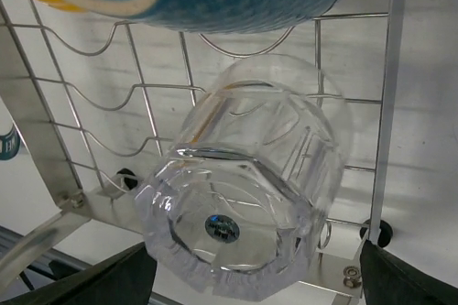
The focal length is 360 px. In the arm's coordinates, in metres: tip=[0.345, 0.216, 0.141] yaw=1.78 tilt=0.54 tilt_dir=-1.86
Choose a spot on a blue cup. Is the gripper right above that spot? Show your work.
Blue cup: pixel (191, 10)
Spot straight below the gripper: (256, 250)
Offset right in the image ~ -0.004 m
Offset up in the image ~ 0.091 m
Image right, in the arm's axes = (cos(yaw), sin(yaw)) = (cos(1.78), sin(1.78)) = (-0.208, 0.978)
Image up, in the arm's axes = (-sin(yaw), cos(yaw)) = (-0.978, -0.208)
Move = offset right * image right + offset up * image up = -0.004 * (-0.208, 0.978) + 0.091 * (-0.978, -0.208) = (-0.088, -0.023) m
New position = tip + move = (0.345, 0.216) + (-0.088, -0.023) = (0.257, 0.193) m
Distance to move = sqrt((-0.088)**2 + (-0.023)**2) = 0.091 m
Lined up (within 0.02 m)? 0.091 >= 0.02, so no
